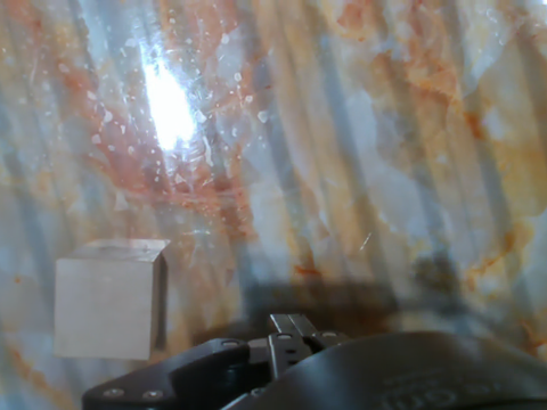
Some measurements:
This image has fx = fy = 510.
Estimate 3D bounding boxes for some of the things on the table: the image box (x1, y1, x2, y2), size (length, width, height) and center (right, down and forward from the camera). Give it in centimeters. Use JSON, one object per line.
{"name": "white cube", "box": [54, 239, 168, 360], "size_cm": [6.4, 6.1, 6.1], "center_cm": [-10.1, 5.8, 32.3]}

